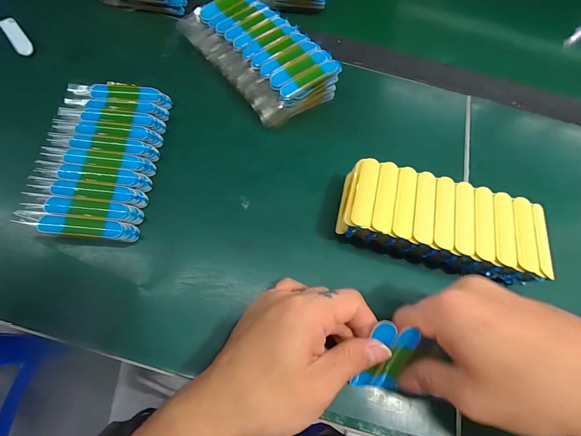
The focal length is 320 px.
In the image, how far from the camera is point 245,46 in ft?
1.02

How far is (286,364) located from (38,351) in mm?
825

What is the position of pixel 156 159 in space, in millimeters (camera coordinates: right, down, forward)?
(-123, -53, 286)

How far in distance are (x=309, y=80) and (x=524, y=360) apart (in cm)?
25.8

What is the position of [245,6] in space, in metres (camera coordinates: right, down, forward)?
(-0.049, -0.226, 0.338)

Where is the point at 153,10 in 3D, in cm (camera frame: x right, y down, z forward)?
(-15.7, -23.9, 35.8)

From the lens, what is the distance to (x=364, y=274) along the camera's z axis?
0.27 meters

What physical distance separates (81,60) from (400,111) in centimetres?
34.3

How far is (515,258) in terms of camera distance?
236 millimetres

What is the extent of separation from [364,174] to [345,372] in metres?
0.15

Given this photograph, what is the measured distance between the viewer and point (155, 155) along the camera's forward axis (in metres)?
0.29

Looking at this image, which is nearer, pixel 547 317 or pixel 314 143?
pixel 547 317

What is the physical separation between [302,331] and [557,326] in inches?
4.95

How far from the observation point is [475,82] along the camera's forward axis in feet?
1.24

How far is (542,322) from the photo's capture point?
0.16m

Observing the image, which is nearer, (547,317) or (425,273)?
(547,317)

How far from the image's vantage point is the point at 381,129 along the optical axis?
34.6 centimetres

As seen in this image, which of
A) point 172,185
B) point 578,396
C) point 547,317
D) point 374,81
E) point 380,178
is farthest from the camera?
point 374,81

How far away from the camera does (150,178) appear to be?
279mm

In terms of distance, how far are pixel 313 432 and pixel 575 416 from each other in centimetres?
37.9

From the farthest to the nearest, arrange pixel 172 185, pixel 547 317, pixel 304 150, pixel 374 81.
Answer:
pixel 374 81 → pixel 304 150 → pixel 172 185 → pixel 547 317

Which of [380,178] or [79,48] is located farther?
[79,48]

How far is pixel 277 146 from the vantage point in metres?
0.31
